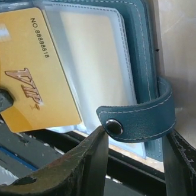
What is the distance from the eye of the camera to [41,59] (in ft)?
0.535

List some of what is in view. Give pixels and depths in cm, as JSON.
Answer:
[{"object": "gold VIP card", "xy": [18, 70], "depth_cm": 17.1}, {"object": "card holder", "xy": [143, 22], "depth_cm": 10.9}]

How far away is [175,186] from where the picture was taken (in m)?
0.094

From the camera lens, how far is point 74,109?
183 mm

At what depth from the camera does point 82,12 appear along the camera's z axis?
0.426 ft

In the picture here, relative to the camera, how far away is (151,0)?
0.107 m

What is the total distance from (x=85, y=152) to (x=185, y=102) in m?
0.058

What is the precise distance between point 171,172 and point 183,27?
6.2 centimetres

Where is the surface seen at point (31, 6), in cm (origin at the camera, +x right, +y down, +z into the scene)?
(-3.7, -5.2, 15.1)

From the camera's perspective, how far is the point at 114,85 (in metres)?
0.146

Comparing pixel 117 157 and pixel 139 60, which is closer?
pixel 139 60

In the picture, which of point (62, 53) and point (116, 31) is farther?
point (62, 53)

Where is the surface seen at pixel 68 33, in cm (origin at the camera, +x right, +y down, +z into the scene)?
(-1.5, -3.6, 14.5)

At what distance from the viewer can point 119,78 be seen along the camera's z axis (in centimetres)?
14.0

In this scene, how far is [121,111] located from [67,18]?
5.8 centimetres

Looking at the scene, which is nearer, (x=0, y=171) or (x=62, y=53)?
(x=62, y=53)

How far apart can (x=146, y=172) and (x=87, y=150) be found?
0.112 m

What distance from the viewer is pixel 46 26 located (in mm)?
149
